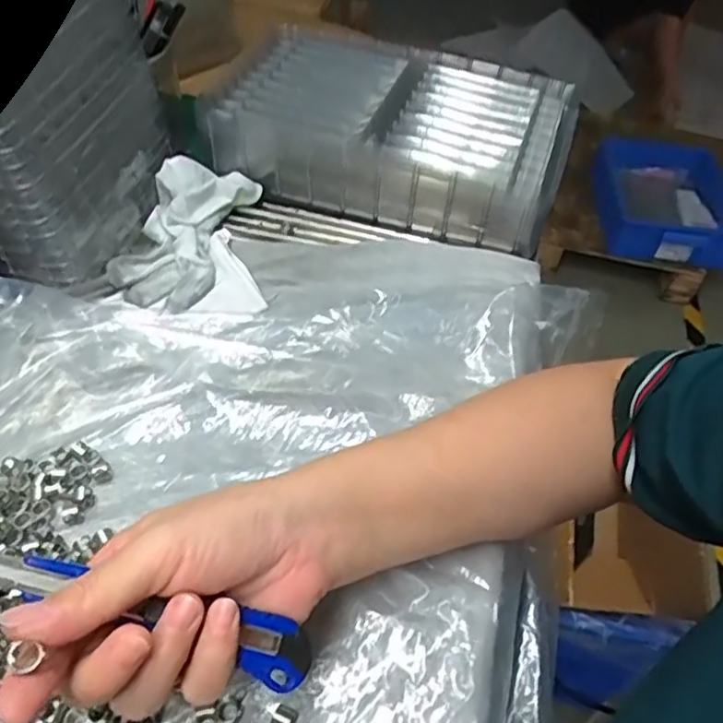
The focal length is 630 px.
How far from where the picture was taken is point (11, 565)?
227mm

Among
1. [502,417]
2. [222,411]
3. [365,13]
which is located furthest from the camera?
[365,13]

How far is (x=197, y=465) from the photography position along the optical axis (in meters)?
0.371

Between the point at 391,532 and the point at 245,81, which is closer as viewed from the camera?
the point at 391,532

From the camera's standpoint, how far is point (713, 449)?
26.4 cm

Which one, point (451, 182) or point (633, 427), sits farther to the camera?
point (451, 182)

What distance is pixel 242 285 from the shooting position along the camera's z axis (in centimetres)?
46.0

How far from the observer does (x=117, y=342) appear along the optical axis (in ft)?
1.333

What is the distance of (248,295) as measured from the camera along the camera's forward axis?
45.4cm

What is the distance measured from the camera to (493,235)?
495 millimetres

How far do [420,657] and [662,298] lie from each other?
5.106 ft

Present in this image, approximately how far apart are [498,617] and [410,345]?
178mm

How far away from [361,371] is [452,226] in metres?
0.172

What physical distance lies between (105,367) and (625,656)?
676mm

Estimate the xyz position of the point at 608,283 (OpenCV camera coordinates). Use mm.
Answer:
(625, -197, 1602)

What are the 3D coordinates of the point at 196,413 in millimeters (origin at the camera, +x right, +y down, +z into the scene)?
(-101, 32, 388)

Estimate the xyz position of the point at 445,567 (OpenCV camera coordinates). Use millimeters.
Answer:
(45, 109, 334)

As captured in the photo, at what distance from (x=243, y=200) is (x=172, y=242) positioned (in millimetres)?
76

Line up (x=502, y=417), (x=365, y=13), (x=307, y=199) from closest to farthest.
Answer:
(x=502, y=417), (x=307, y=199), (x=365, y=13)

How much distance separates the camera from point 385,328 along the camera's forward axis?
424 mm

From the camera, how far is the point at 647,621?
2.442 ft

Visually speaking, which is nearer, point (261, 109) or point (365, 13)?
point (261, 109)

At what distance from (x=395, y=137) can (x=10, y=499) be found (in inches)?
14.32
